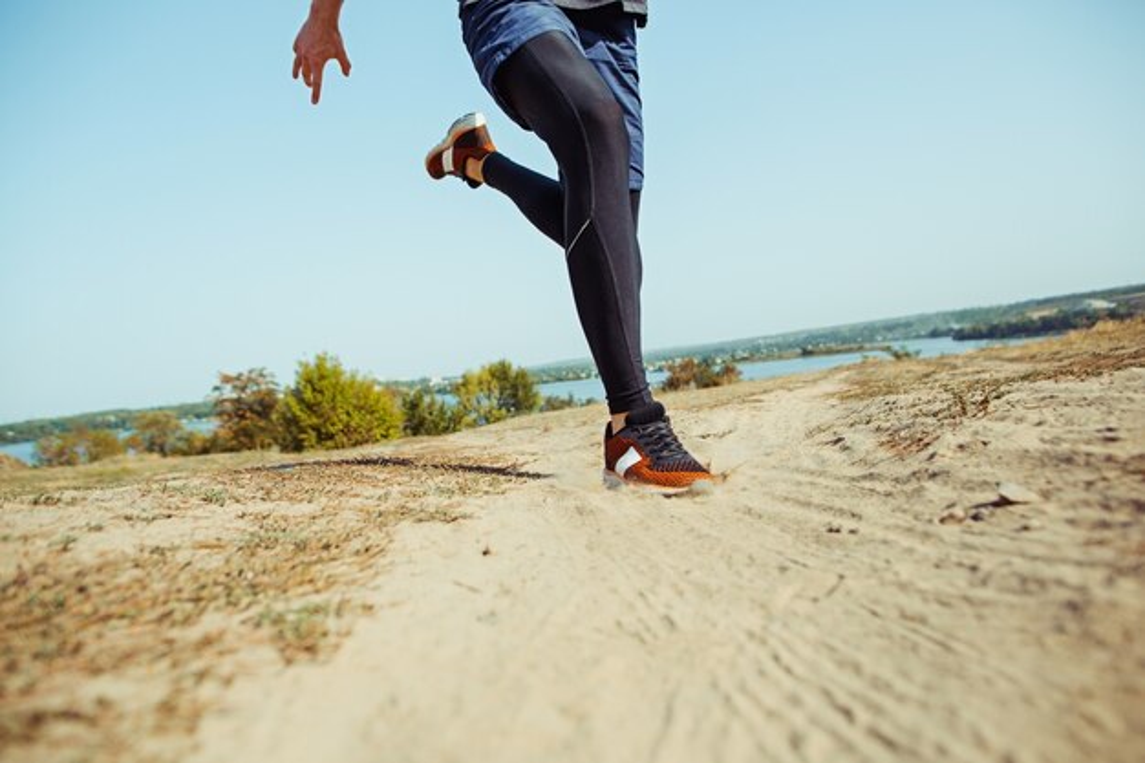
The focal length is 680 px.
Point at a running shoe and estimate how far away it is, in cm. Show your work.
Pixel: (652, 454)
Endpoints: (604, 430), (710, 485)
Size in the image = √((710 − 604)² + (485 − 430)²) = 119 px
Physical size ≈ 25.0 cm
Depth = focal length × physical size ÷ size in the image = 680 × 25.0 ÷ 119 = 142.9 cm
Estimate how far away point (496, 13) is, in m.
1.447
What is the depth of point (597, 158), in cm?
140.5
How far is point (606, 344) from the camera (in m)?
1.431
